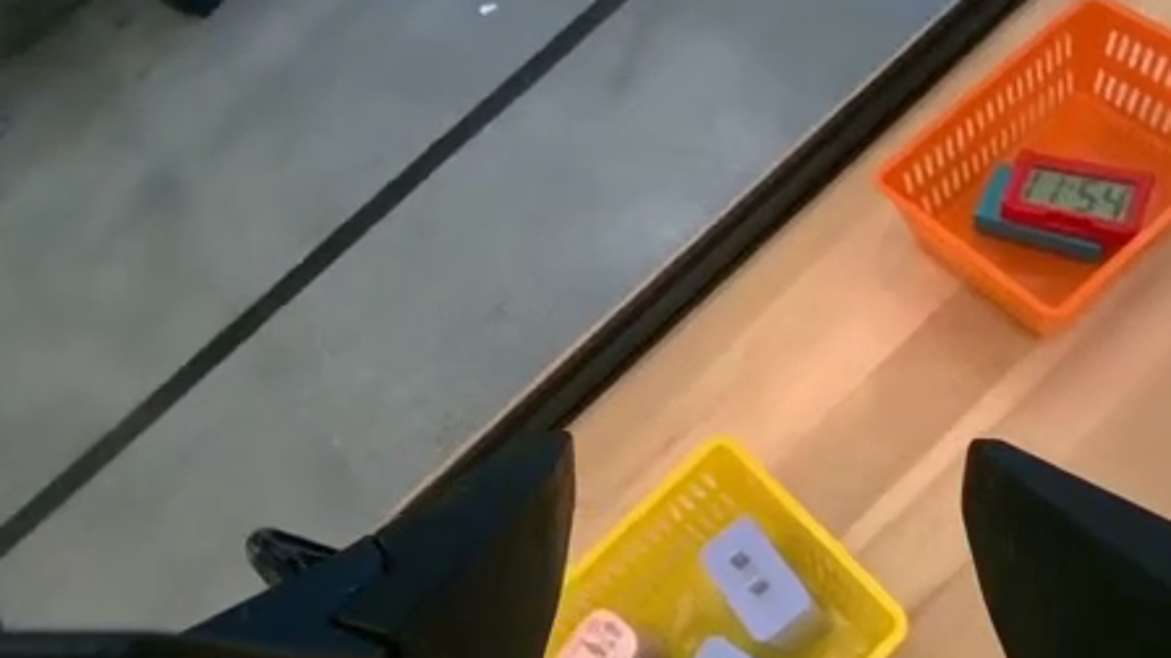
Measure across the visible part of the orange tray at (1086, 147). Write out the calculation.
True size ≈ 11.3 cm
Edges: (1005, 60), (1163, 228)
Size in pixels = √((1163 − 1005)² + (228 − 60)²) = 231 px
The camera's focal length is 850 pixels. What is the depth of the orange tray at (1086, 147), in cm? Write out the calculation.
Depth = focal length × true size ÷ size in pixels = 850 × 11.3 ÷ 231 = 41.6 cm
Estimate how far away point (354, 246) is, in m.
1.812
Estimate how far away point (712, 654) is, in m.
0.329
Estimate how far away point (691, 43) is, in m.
1.807
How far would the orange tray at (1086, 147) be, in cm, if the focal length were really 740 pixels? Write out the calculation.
Depth = focal length × true size ÷ size in pixels = 740 × 11.3 ÷ 231 = 36.2 cm
